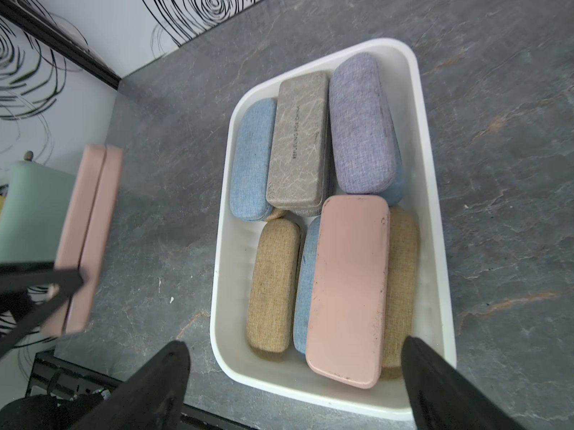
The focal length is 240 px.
**what depth is the point at (225,44) at**
532 mm.

**What's the range from the camera to the point at (301,399)?**
223 mm.

**Could you estimate how far the point at (80,44) is from the camera?**
700 mm.

**please estimate depth for the point at (212,135)**
481 mm.

